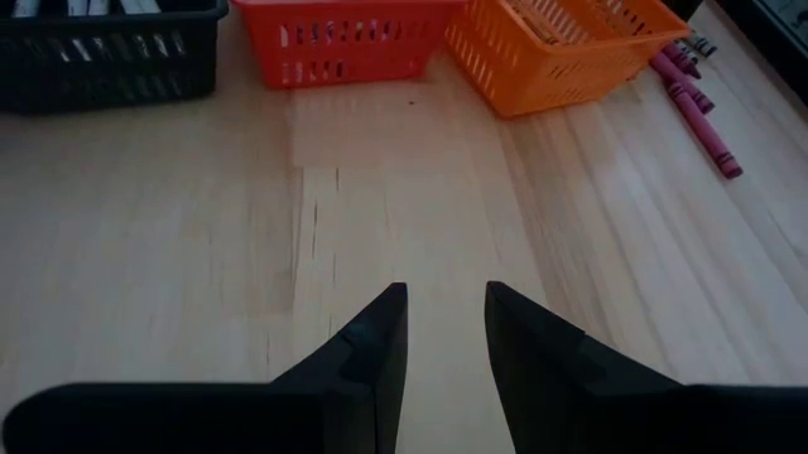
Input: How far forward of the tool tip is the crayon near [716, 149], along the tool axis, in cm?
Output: around 16.3 centimetres
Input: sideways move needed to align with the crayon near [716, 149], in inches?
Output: right: 7.3 inches
